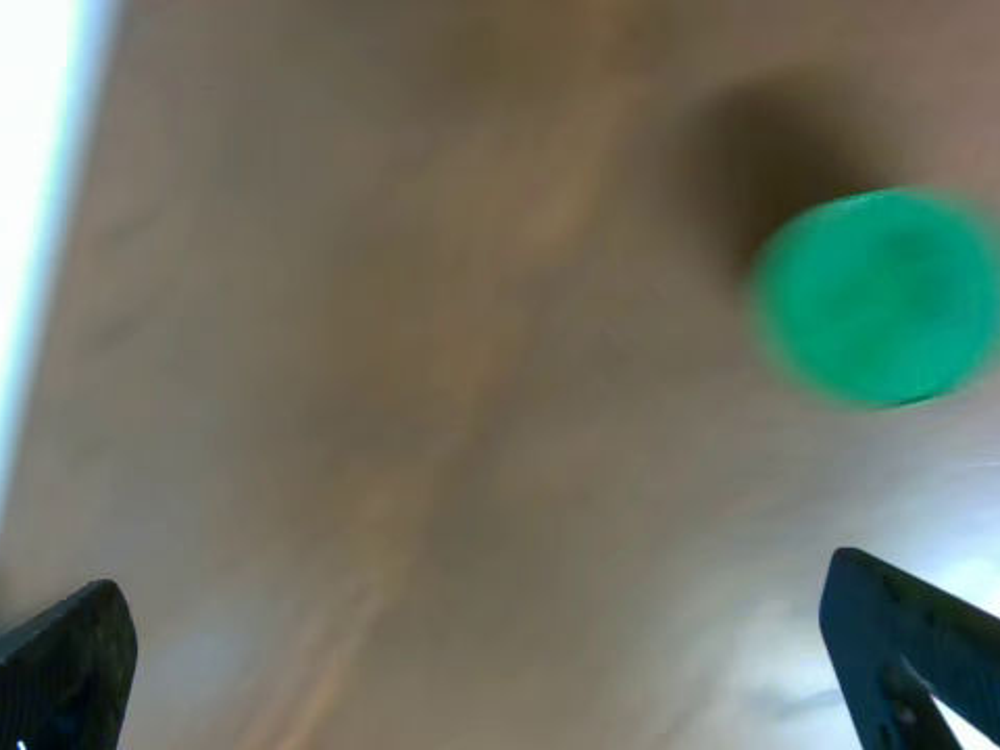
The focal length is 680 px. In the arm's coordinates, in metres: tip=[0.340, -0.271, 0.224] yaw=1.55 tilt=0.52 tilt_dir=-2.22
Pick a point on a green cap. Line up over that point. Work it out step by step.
Green cap: pixel (886, 280)
Going straight down, the gripper lands at: (682, 389)
Gap right in the picture ≈ 0.066 m
Gap up in the picture ≈ 0.049 m
Picture right, in the arm's axes = (cos(yaw), sin(yaw)) = (cos(1.55), sin(1.55)) = (0.021, 1.000)
Picture up, in the arm's axes = (-sin(yaw), cos(yaw)) = (-1.000, 0.021)
Move = gap right * picture right + gap up * picture up = 0.066 * (0.021, 1.000) + 0.049 * (-1.000, 0.021) = (-0.048, 0.067) m
New position = tip + move = (0.340, -0.271) + (-0.048, 0.067) = (0.292, -0.204) m
Distance to move = sqrt((-0.048)^2 + 0.067^2) = 0.082 m
Lined up before moving (within 0.02 m)? 0.082 >= 0.02, so no
